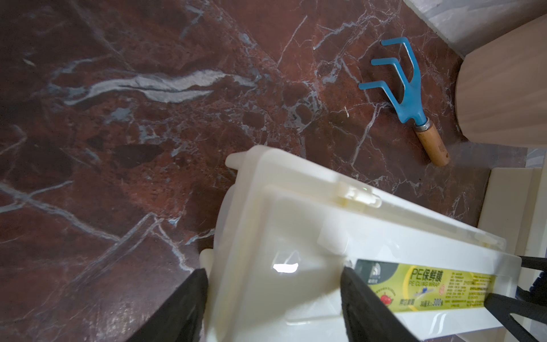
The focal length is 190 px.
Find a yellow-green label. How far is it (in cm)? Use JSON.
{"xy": [423, 287], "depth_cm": 13.4}
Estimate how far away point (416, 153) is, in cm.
28.5
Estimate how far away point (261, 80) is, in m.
0.17
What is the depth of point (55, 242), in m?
0.12
